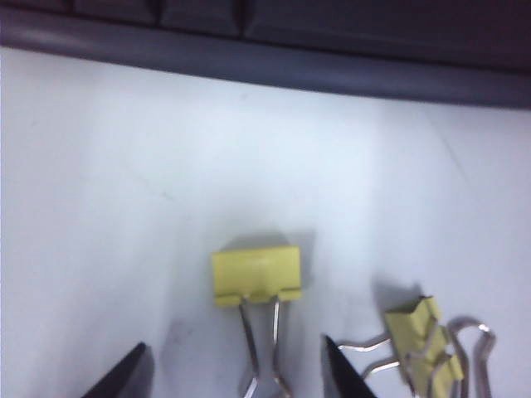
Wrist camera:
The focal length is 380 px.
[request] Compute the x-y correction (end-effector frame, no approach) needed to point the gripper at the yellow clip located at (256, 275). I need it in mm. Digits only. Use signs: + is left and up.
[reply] -5, +10
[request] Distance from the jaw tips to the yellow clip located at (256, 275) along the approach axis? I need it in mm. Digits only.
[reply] 17
